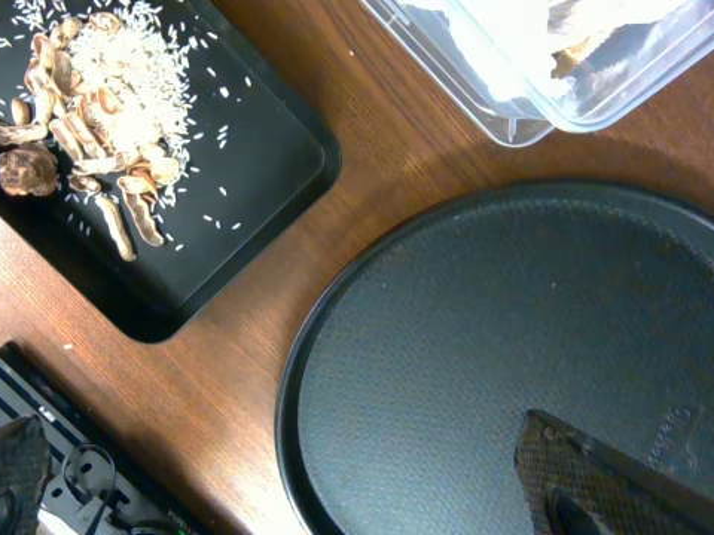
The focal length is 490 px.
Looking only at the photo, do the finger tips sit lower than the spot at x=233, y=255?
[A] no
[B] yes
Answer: B
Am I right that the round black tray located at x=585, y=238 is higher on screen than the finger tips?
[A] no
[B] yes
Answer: B
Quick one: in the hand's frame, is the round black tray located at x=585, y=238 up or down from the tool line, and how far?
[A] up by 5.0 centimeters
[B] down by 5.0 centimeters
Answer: B
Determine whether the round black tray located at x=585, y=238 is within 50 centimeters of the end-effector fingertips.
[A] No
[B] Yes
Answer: B
